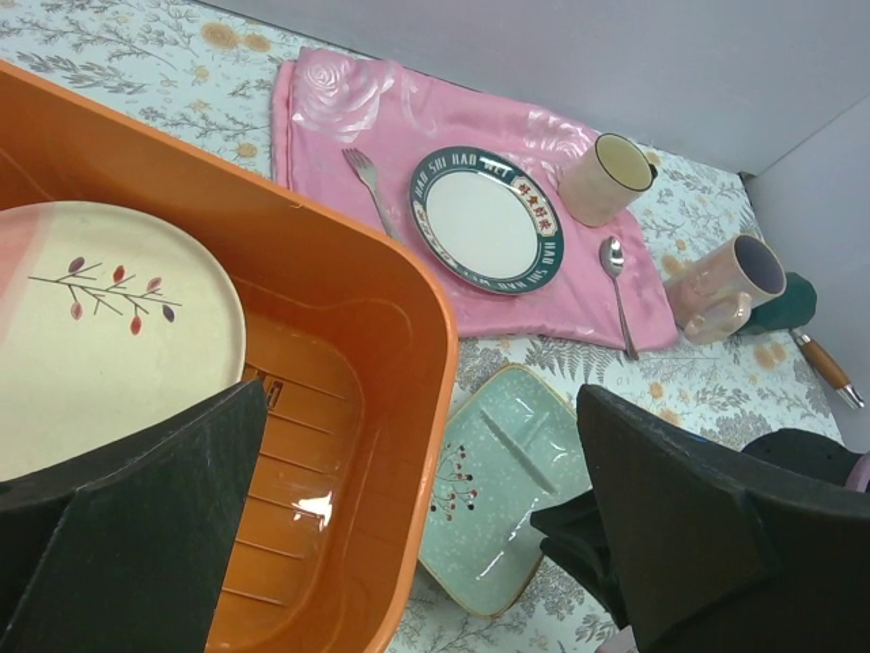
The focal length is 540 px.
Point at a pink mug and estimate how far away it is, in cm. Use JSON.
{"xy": [714, 295], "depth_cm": 63.7}
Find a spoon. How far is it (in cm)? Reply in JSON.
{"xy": [612, 255], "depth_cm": 68.0}
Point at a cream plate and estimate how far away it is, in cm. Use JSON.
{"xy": [123, 320], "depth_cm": 33.6}
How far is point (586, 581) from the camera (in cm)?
38.6
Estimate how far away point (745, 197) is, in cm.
91.4
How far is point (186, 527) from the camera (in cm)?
10.3
